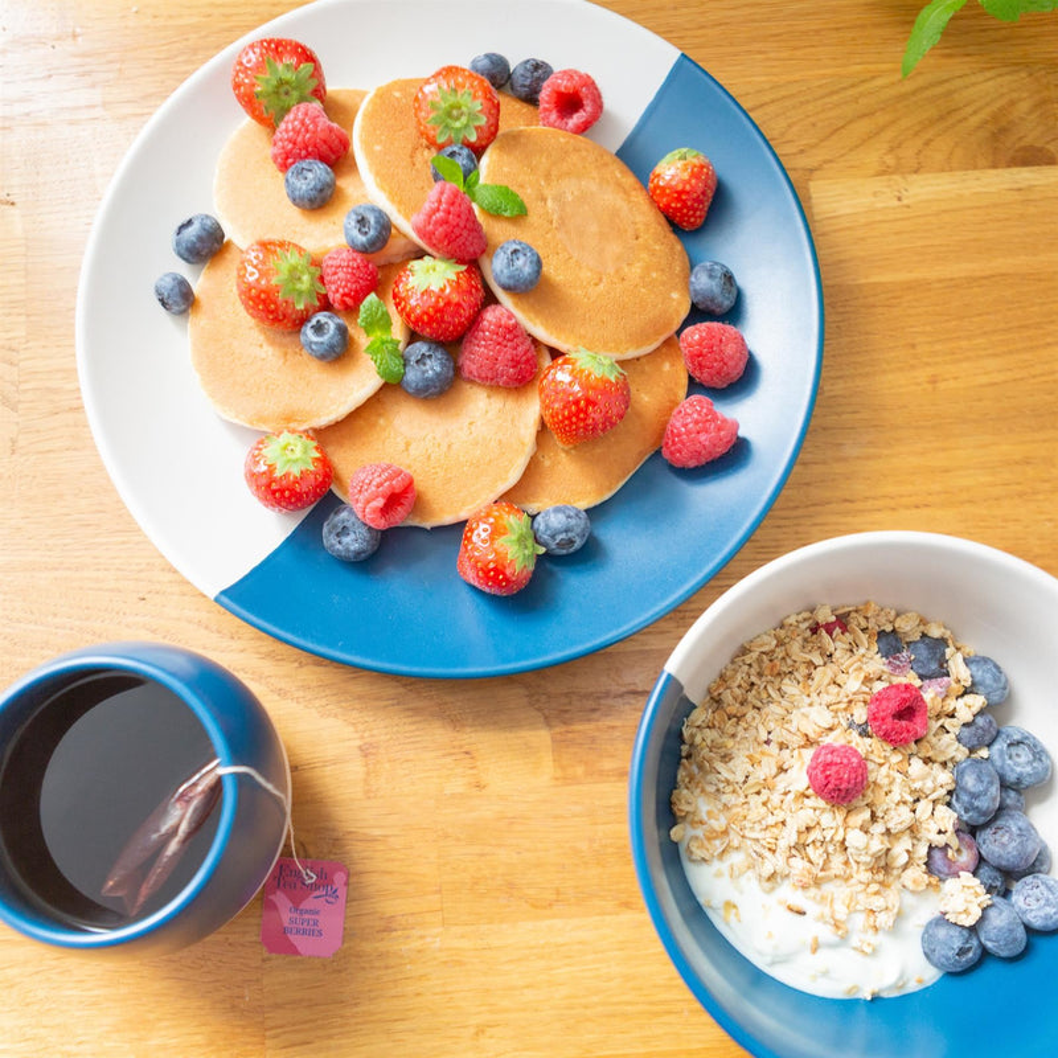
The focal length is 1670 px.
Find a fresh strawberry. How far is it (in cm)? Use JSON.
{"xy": [582, 396], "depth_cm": 57.7}
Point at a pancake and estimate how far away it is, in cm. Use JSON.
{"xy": [587, 246], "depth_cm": 61.1}
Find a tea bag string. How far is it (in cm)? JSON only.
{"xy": [286, 808], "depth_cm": 57.6}
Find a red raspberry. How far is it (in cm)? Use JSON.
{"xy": [308, 138], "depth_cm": 59.5}
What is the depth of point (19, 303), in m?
0.636
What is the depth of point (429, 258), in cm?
59.1
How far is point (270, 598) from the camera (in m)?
0.592
